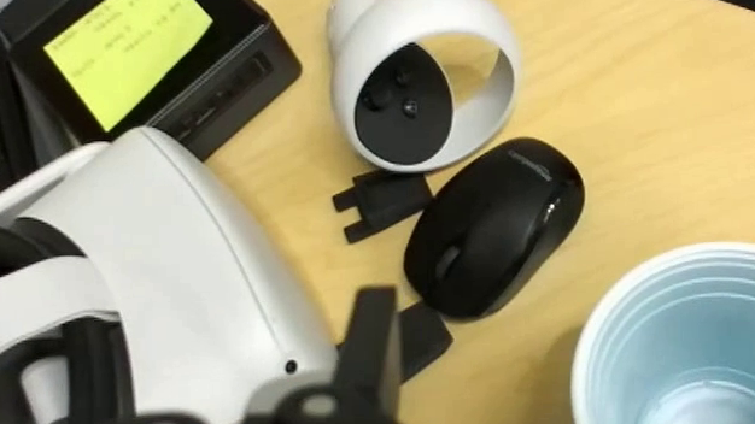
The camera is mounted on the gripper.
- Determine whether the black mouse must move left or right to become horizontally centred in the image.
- left
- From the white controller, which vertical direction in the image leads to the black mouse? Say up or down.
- down
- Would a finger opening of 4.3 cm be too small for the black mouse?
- yes
